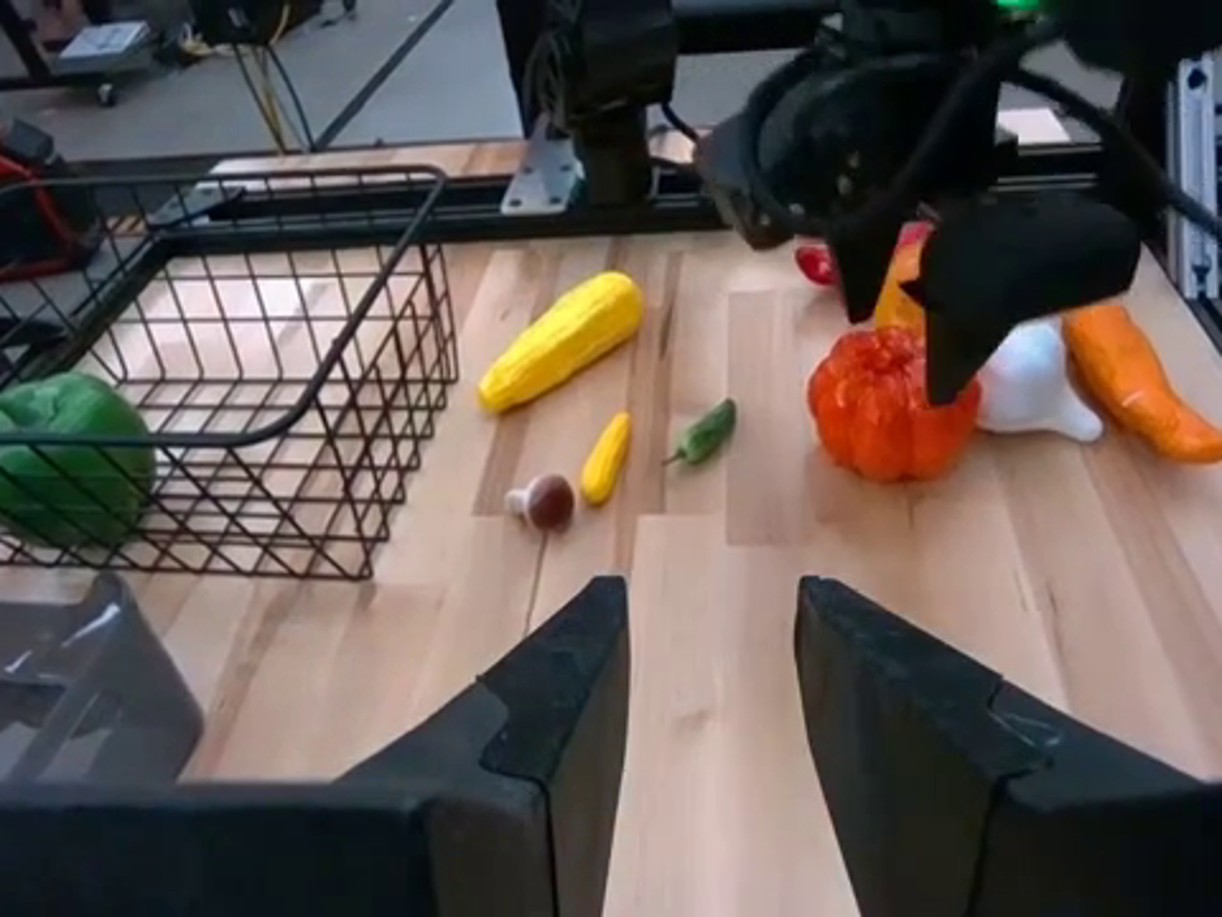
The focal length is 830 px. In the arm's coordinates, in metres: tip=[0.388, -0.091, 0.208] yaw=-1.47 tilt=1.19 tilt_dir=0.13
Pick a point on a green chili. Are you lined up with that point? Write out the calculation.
Green chili: pixel (701, 431)
Going straight down, the gripper lands: below the picture
Offset right in the picture ≈ 0.009 m
Offset up in the picture ≈ 0.265 m
Picture right, in the arm's axes = (cos(yaw), sin(yaw)) = (cos(-1.47), sin(-1.47)) = (0.101, -0.995)
Picture up, in the arm's axes = (-sin(yaw), cos(yaw)) = (0.995, 0.101)
Move = offset right * picture right + offset up * picture up = 0.009 * (0.101, -0.995) + 0.265 * (0.995, 0.101) = (0.265, 0.018) m
Goal = tip + move = (0.388, -0.091) + (0.265, 0.018) = (0.653, -0.073) m
Distance to move = sqrt(0.265^2 + 0.018^2) = 0.266 m
Lined up (within 0.02 m)? 0.266 >= 0.02, so no
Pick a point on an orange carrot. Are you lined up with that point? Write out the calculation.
Orange carrot: pixel (1141, 390)
Going straight down, the gripper lands: below the picture
Offset right in the picture ≈ 0.224 m
Offset up in the picture ≈ 0.254 m
Picture right, in the arm's axes = (cos(yaw), sin(yaw)) = (cos(-1.47), sin(-1.47)) = (0.101, -0.995)
Picture up, in the arm's axes = (-sin(yaw), cos(yaw)) = (0.995, 0.101)
Move = offset right * picture right + offset up * picture up = 0.224 * (0.101, -0.995) + 0.254 * (0.995, 0.101) = (0.275, -0.197) m
Goal = tip + move = (0.388, -0.091) + (0.275, -0.197) = (0.663, -0.288) m
Distance to move = sqrt(0.275^2 + (-0.197)^2) = 0.338 m
Lined up (within 0.02 m)? 0.338 >= 0.02, so no
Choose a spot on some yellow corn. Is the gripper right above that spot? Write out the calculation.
Yellow corn: pixel (561, 337)
Going straight down, the gripper lands: below the picture
Offset right in the picture ≈ -0.068 m
Offset up in the picture ≈ 0.339 m
Picture right, in the arm's axes = (cos(yaw), sin(yaw)) = (cos(-1.47), sin(-1.47)) = (0.101, -0.995)
Picture up, in the arm's axes = (-sin(yaw), cos(yaw)) = (0.995, 0.101)
Move = offset right * picture right + offset up * picture up = -0.068 * (0.101, -0.995) + 0.339 * (0.995, 0.101) = (0.330, 0.102) m
Goal = tip + move = (0.388, -0.091) + (0.330, 0.102) = (0.718, 0.011) m
Distance to move = sqrt(0.330^2 + 0.102^2) = 0.345 m
Lined up (within 0.02 m)? 0.345 >= 0.02, so no
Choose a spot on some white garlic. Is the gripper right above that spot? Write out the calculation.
White garlic: pixel (1037, 383)
Going straight down, the gripper lands: below the picture
Offset right in the picture ≈ 0.173 m
Offset up in the picture ≈ 0.256 m
Picture right, in the arm's axes = (cos(yaw), sin(yaw)) = (cos(-1.47), sin(-1.47)) = (0.101, -0.995)
Picture up, in the arm's axes = (-sin(yaw), cos(yaw)) = (0.995, 0.101)
Move = offset right * picture right + offset up * picture up = 0.173 * (0.101, -0.995) + 0.256 * (0.995, 0.101) = (0.272, -0.146) m
Goal = tip + move = (0.388, -0.091) + (0.272, -0.146) = (0.660, -0.237) m
Distance to move = sqrt(0.272^2 + (-0.146)^2) = 0.309 m
Lined up (within 0.02 m)? 0.309 >= 0.02, so no
